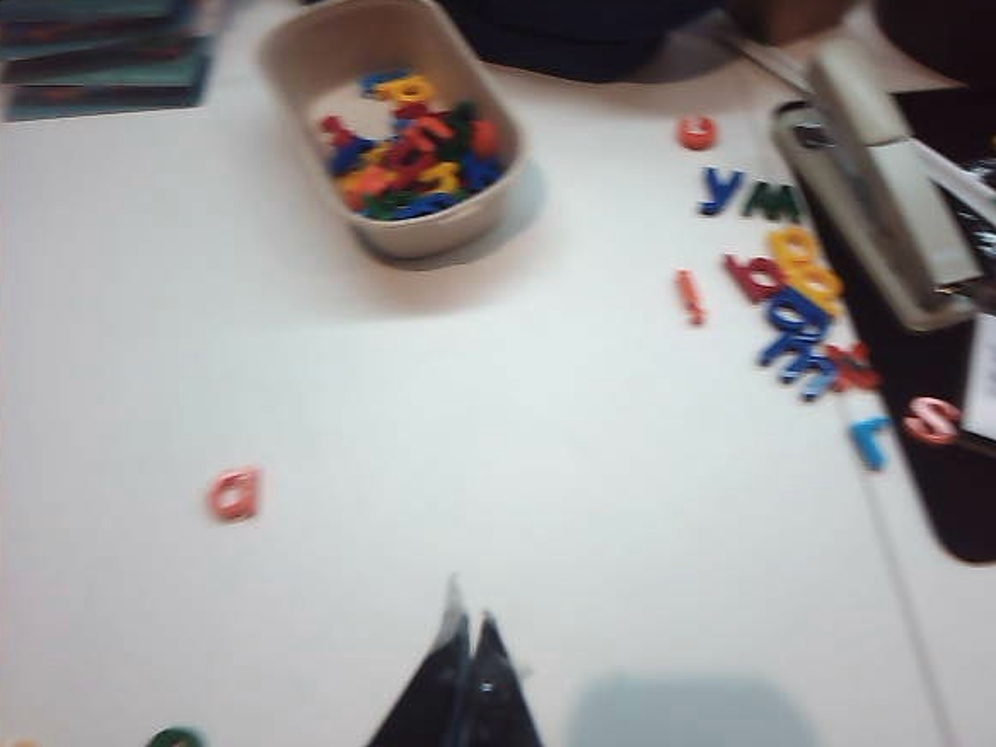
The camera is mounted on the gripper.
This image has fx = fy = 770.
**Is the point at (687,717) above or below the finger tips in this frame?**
below

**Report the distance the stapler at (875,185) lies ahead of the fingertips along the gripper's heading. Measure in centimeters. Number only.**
31.9

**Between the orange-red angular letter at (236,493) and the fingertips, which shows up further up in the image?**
the orange-red angular letter at (236,493)

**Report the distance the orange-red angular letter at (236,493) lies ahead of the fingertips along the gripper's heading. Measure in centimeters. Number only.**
20.1

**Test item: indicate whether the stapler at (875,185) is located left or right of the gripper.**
right

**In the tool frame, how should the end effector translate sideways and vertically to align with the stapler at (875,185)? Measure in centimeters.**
right 17.1 and down 6.0

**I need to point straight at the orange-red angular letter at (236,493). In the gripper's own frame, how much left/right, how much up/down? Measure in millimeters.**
left 136 and down 166

